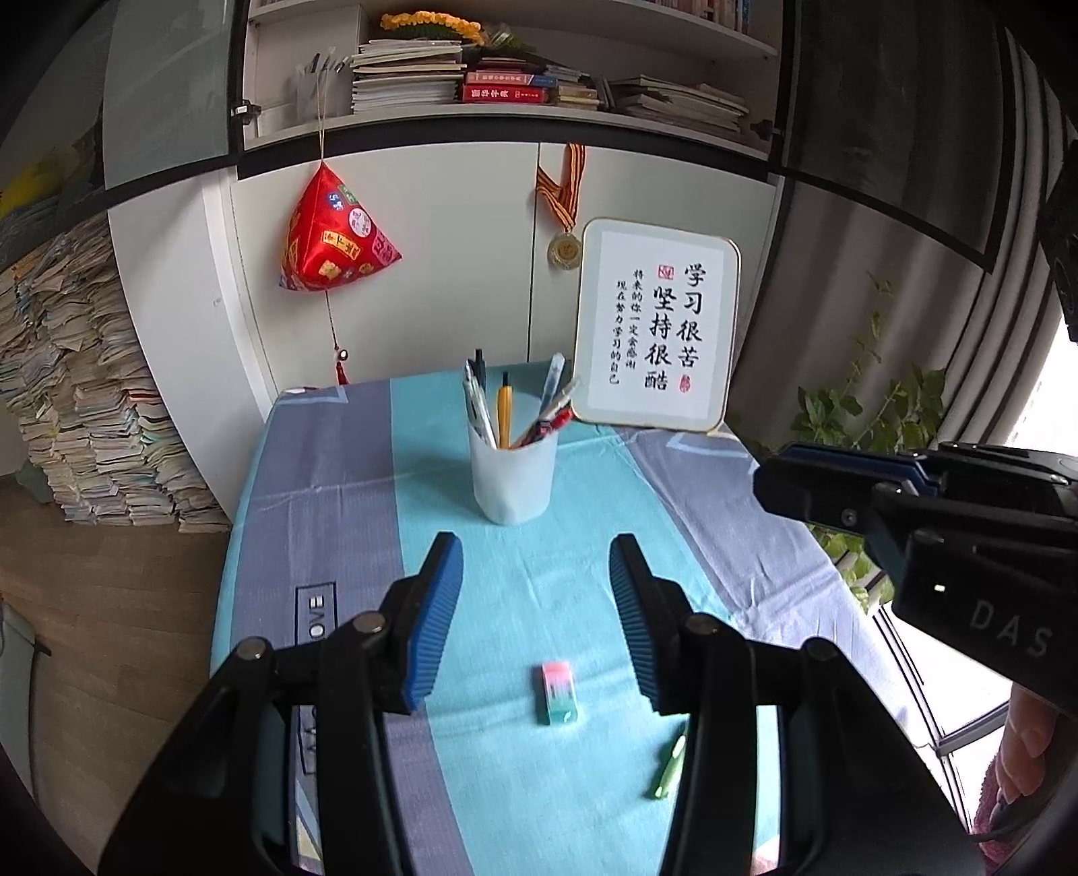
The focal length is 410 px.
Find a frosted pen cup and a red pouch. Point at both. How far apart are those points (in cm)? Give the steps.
Frosted pen cup: pixel (511, 482), depth ≈ 33.4 cm
Red pouch: pixel (335, 244), depth ≈ 46.1 cm
Gap across the image ≈ 38.9 cm
Depth gap = 46.1 - 33.4 = 12.7 cm
Straight-line distance = √(gap across the image² + depth gap²) = √(38.9² + 12.7²) = 40.9 cm
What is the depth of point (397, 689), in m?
0.064
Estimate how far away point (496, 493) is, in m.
0.346
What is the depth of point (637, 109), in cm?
61.1
